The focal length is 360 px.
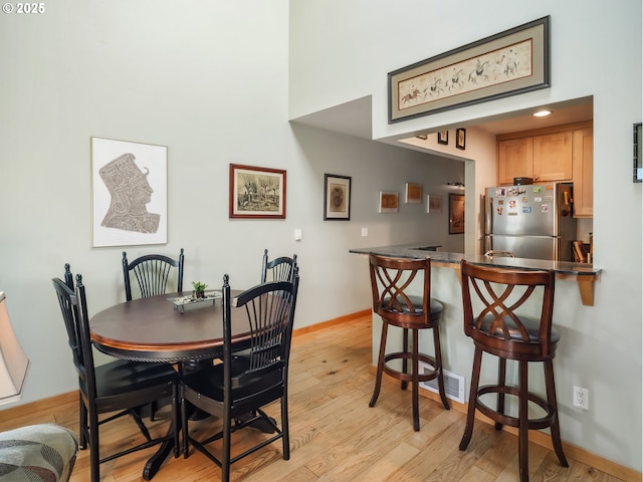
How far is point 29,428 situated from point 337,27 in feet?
10.9

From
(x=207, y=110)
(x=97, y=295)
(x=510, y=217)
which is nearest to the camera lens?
(x=97, y=295)

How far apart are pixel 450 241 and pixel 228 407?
17.0 ft

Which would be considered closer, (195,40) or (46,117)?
(46,117)

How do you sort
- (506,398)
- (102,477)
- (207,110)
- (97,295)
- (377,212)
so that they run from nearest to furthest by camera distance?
(102,477) < (506,398) < (97,295) < (207,110) < (377,212)

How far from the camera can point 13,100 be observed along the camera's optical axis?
2.26 m

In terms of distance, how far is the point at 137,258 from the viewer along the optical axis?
9.18 ft

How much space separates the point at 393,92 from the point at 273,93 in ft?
4.60

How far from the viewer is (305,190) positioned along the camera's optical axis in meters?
3.94

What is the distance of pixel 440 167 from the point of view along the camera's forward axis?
5.71 m

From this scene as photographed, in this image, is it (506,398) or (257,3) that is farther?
(257,3)

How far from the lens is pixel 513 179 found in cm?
436

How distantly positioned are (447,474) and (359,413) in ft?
2.28

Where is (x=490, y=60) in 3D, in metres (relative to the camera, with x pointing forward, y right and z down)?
(2.18, 1.03, -1.10)

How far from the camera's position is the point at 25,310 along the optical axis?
7.80 feet

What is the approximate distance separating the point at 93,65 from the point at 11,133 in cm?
72

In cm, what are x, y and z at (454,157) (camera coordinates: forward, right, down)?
(396, 147, -93)

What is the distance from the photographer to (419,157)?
5.33 meters

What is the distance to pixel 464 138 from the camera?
3996 millimetres

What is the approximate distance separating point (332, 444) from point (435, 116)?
2197 mm

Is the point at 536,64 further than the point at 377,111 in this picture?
No

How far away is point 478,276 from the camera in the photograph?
1799 mm

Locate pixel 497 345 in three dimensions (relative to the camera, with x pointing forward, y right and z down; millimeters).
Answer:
(1797, 885, 527)
